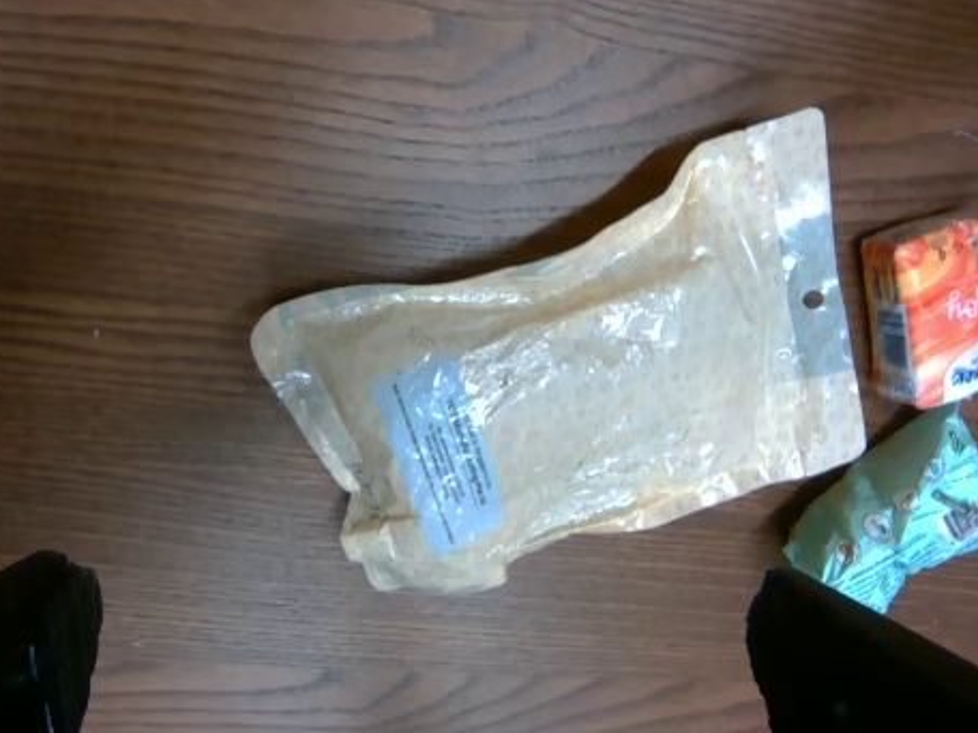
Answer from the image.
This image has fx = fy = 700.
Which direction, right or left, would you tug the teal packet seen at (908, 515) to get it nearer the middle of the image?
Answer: left
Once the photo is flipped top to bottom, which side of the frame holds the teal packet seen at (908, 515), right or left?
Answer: right
